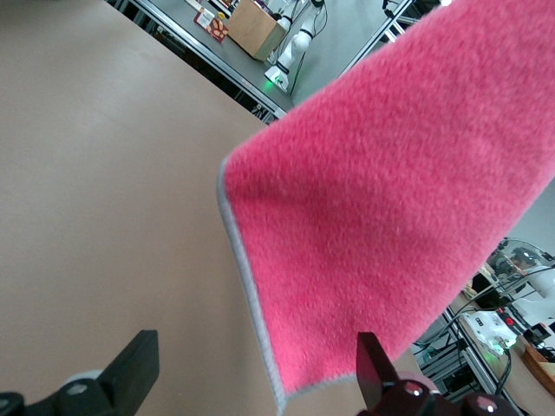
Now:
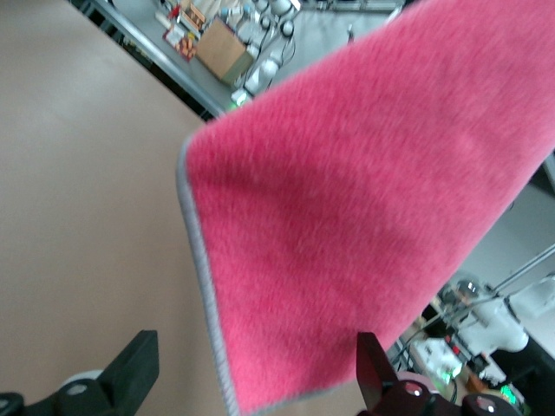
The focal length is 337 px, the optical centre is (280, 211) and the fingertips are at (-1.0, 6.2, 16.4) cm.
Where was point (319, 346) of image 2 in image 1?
[353, 334]
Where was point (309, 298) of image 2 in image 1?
[341, 292]
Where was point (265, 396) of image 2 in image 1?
[306, 378]
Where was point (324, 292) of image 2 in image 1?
[354, 287]
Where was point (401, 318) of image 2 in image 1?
[429, 309]
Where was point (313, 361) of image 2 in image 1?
[348, 348]
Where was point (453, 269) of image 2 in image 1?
[480, 262]
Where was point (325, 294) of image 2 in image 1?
[355, 289]
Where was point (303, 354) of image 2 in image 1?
[339, 342]
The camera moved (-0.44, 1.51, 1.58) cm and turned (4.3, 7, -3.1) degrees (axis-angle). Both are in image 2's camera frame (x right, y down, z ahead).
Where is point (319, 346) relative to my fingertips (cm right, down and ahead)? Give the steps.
In image 1: (353, 334)
Lens distortion: small
With the camera's turn undone = (353, 334) rotated by (-4.3, -7, 3.1) degrees = (305, 364)
Parallax in y = 364 - 346 = 18 px
Pixels from centre = 364 - 211 = 153 px
Depth = (focal length × move down - pixels from centre × move ahead) / parallax = (337 × 1.51 - 153 × 1.58) / 18 = (508.87 - 241.74) / 18 = 267.13 / 18 = 14.8 cm
Right of the camera = (x - centre x) × depth / focal length = (319 - 280) × 14.8 / 337 = 1.7 cm
Down from the camera = (y - centre y) × depth / focal length = (346 - 211) × 14.8 / 337 = 5.9 cm
Offset = (right, down, depth) - fingertips = (1.7, 5.9, 14.8) - (-1.0, 6.2, 16.4) = (2.7, -0.3, -1.6) cm
Would the fingertips close on that exact spot? maybe
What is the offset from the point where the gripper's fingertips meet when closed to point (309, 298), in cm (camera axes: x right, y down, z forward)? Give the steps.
In image 1: (341, 292)
Lens distortion: small
With the camera's turn undone = (341, 292) rotated by (-4.3, -7, 3.1) degrees = (295, 320)
Parallax in y = 320 - 298 = 22 px
Pixels from centre = 320 - 211 = 109 px
Depth = (focal length × move down - pixels from centre × move ahead) / parallax = (337 × 1.51 - 109 × 1.58) / 22 = (508.87 - 172.22) / 22 = 336.65 / 22 = 15.3 cm
Right of the camera = (x - centre x) × depth / focal length = (309 - 280) × 15.3 / 337 = 1.3 cm
Down from the camera = (y - centre y) × depth / focal length = (298 - 211) × 15.3 / 337 = 3.9 cm
Offset = (right, down, depth) - fingertips = (1.3, 3.9, 15.3) - (-1.0, 6.2, 16.4) = (2.3, -2.3, -1.1) cm
Would the fingertips close on that exact spot? no
